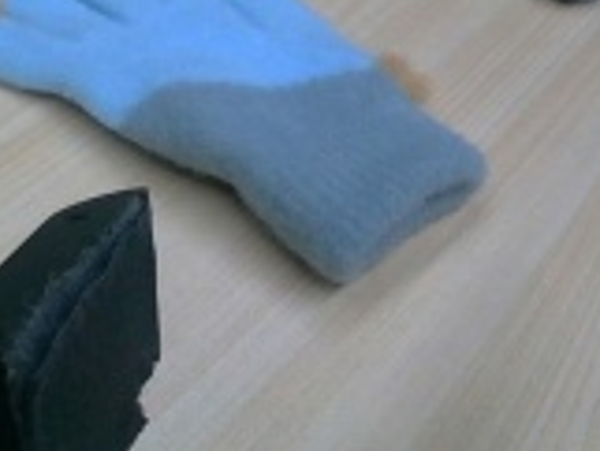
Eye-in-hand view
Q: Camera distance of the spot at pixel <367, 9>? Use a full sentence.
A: Along the camera's viewing axis, the spot at pixel <367, 9> is 25.2 cm out.
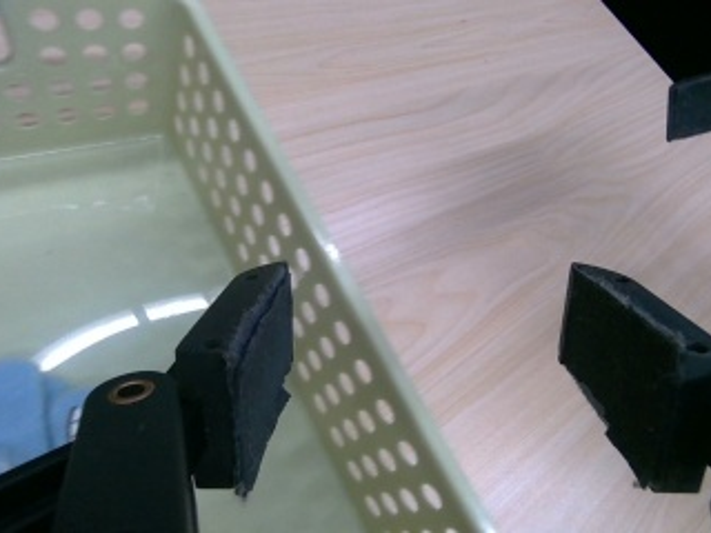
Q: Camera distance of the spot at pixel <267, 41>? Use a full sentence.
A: Along the camera's viewing axis, the spot at pixel <267, 41> is 32.0 cm out.
